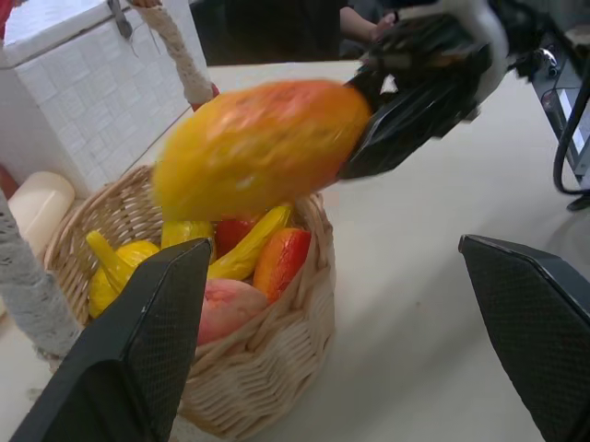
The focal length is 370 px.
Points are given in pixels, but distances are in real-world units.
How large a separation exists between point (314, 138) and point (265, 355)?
10.2 cm

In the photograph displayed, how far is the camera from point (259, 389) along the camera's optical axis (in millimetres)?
190

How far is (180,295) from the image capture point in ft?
0.255

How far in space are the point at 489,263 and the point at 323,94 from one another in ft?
0.299

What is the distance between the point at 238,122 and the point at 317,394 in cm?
19.0

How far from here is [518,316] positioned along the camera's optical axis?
7.7cm

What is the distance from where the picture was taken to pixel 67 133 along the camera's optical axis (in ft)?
1.454

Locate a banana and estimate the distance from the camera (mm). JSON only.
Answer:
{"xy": [253, 244], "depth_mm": 267}

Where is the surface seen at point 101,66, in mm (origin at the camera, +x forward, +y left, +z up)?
(477, 253, 208)

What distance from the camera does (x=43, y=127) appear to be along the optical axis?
429 mm

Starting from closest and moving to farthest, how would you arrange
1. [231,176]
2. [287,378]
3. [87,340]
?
[87,340] → [231,176] → [287,378]

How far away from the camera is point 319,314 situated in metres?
0.207

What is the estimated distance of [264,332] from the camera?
164 millimetres

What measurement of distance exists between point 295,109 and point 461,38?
88 mm

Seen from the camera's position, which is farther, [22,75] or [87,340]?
[22,75]

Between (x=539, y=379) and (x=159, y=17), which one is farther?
(x=159, y=17)

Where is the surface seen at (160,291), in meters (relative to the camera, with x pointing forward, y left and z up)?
(0.068, 0.025, -0.013)

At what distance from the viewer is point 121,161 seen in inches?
20.58
